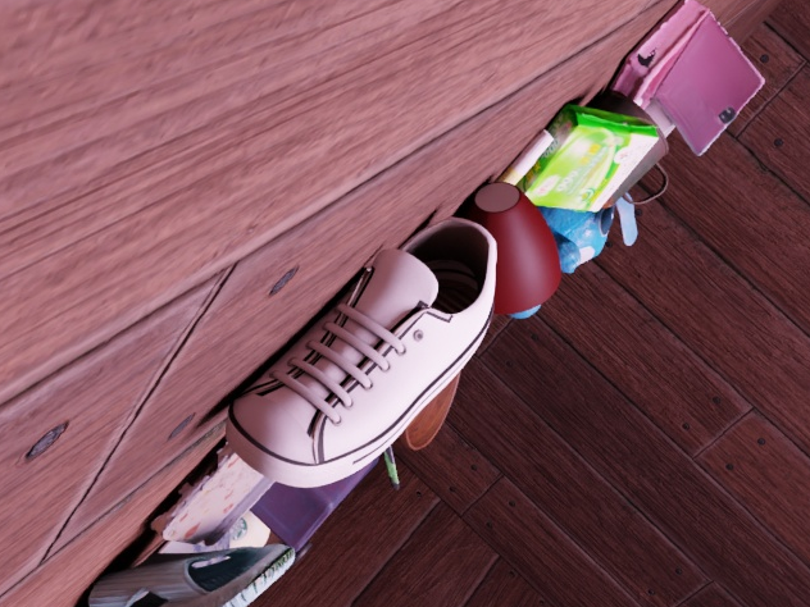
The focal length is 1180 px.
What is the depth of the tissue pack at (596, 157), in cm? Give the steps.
Opposite edges: (619, 113), (540, 207)
Real size ~ 10.6 cm
Size in the image = sqrt((619 - 540)**2 + (207 - 113)**2) = 123 px
Depth = focal length * real size / size in the image = 1180 * 10.6 / 123 = 101.7 cm
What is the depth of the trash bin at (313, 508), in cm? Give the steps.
Opposite edges: (377, 458), (294, 548)
Real size ~ 12.5 cm
Size in the image = sqrt((377 - 294)**2 + (548 - 458)**2) = 122 px
Depth = focal length * real size / size in the image = 1180 * 12.5 / 122 = 120.9 cm
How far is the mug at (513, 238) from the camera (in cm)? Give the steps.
Opposite edges: (485, 184), (531, 314)
Real size ~ 11.1 cm
Size in the image = sqrt((531 - 485)**2 + (314 - 184)**2) = 138 px
Depth = focal length * real size / size in the image = 1180 * 11.1 / 138 = 94.9 cm
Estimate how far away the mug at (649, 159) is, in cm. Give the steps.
Opposite edges: (598, 93), (614, 204)
Real size ~ 10.7 cm
Size in the image = sqrt((614 - 598)**2 + (204 - 93)**2) = 112 px
Depth = focal length * real size / size in the image = 1180 * 10.7 / 112 = 112.7 cm
